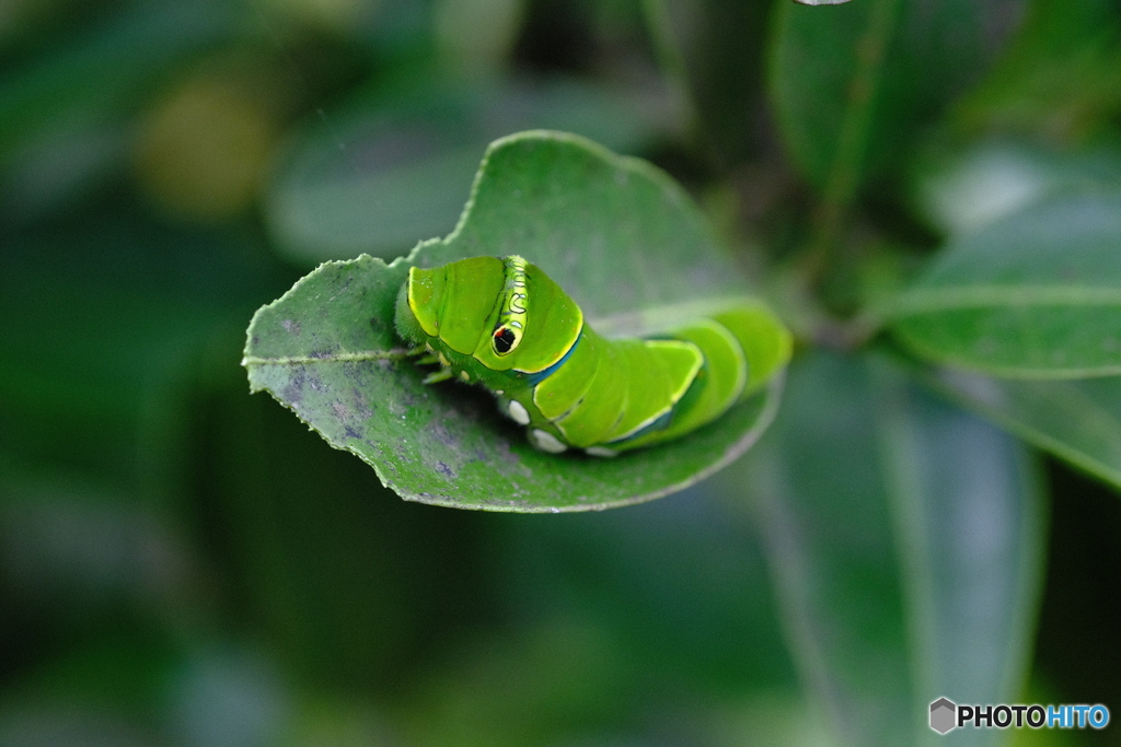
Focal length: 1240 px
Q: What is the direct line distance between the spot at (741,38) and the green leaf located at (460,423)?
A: 0.066m
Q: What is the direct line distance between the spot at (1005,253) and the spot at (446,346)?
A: 0.067m
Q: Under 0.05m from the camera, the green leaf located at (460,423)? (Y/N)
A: N
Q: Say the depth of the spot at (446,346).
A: 0.107m
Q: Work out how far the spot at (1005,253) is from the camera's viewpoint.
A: 0.136m
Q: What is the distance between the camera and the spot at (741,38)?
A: 0.148m
